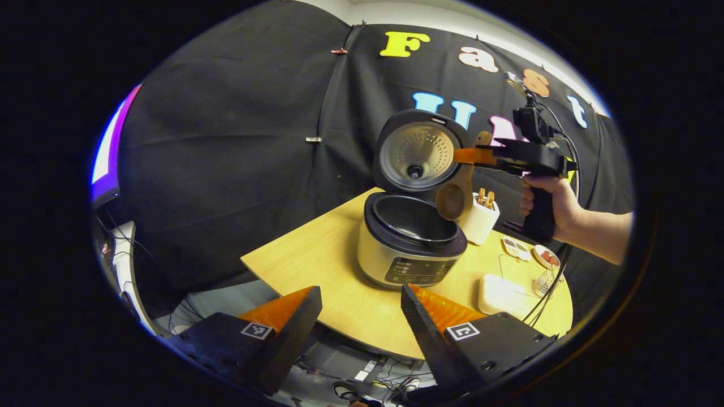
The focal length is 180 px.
What's the range from the camera to the spot at pixel (494, 225) in millimeters? 779mm.
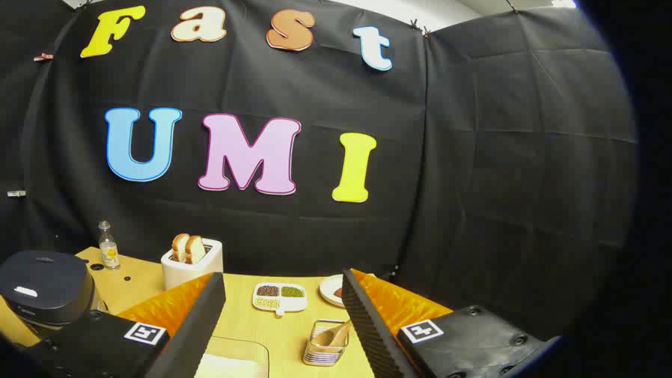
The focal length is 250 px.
What's the range from the camera to the spot at pixel (236, 313) in millimeters? 521mm.
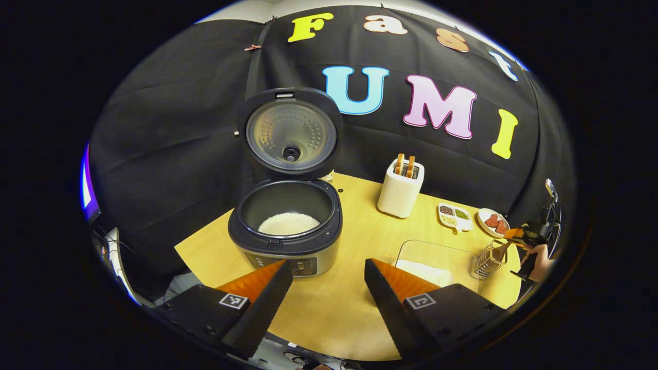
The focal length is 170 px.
What's the range from the camera to the spot at pixel (271, 120) in millimeters? 311mm.
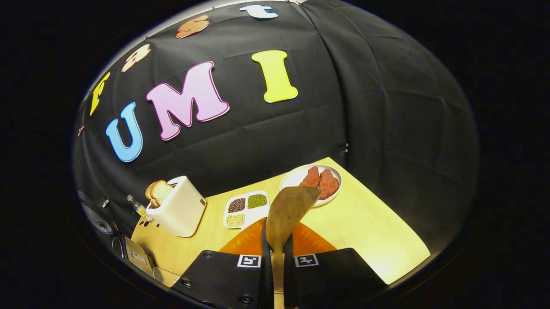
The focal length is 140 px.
What's the range from the camera to the spot at pixel (304, 146) in millimeters? 667mm.
